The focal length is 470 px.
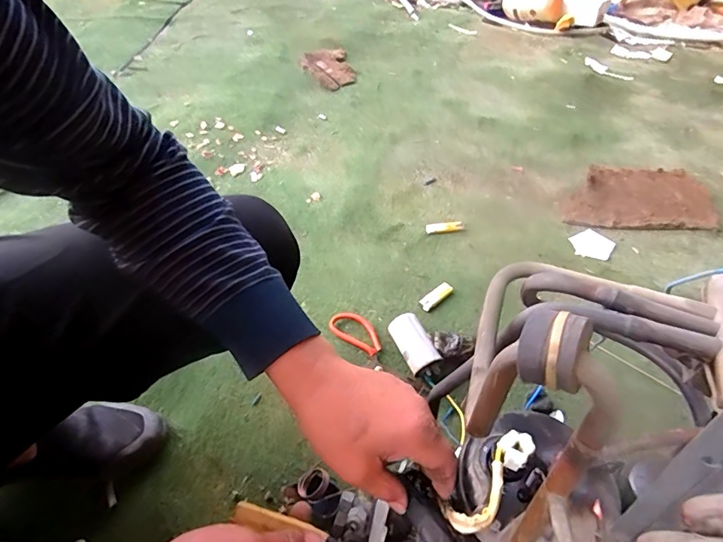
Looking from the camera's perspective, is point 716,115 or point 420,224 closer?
point 420,224

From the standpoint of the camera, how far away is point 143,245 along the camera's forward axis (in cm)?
36.9

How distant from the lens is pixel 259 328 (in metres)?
0.381

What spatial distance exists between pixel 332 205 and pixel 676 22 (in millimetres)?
2191

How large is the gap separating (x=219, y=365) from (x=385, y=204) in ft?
1.783

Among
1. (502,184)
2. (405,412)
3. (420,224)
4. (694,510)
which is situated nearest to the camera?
(694,510)

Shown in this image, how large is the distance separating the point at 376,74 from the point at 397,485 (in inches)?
57.13

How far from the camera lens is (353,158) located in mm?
1205

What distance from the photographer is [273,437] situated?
0.670m

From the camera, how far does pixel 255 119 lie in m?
1.313

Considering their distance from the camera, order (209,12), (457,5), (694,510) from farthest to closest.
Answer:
(457,5), (209,12), (694,510)

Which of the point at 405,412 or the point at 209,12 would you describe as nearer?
the point at 405,412

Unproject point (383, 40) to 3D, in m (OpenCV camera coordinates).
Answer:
(0.086, -0.891, 1.820)

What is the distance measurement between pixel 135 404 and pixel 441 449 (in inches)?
19.79

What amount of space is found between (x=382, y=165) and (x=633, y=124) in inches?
31.15

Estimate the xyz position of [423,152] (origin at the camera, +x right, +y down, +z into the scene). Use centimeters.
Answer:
(16.3, -31.3, 124.0)

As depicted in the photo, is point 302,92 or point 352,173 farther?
point 302,92

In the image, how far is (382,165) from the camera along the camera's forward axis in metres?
1.206

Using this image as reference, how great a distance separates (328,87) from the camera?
149.8 cm

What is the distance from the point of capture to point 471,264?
0.943 metres

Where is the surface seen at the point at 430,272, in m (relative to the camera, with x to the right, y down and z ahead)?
(0.132, 0.003, 0.903)

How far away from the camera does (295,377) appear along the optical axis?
36.4cm

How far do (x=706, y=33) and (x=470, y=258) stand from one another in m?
2.045
